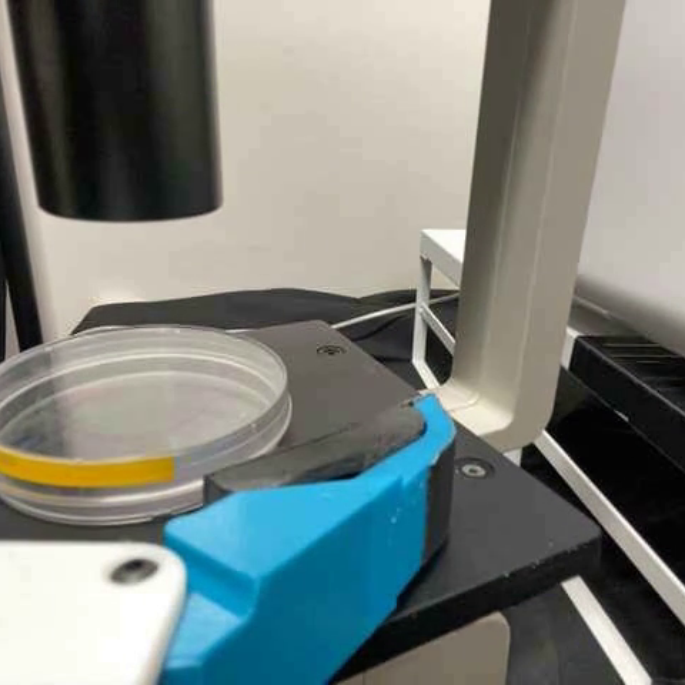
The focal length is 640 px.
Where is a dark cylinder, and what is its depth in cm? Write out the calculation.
Pixel: (124, 116)
Opposite edges: (24, 114), (215, 103)
Span in pixels = sqrt((215 - 24)**2 + (114 - 103)**2) = 191 px
Real span ~ 4.2 cm
Distance = focal length * real span / span in pixels = 640 * 4.2 / 191 = 14.1 cm
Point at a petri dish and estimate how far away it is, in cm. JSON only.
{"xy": [130, 414], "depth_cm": 18.2}
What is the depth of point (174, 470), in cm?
16.6
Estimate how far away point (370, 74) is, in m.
0.86
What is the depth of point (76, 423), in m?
0.18
